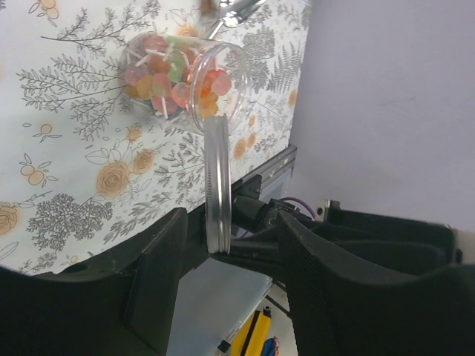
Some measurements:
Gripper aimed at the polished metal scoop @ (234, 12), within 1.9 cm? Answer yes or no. Yes.
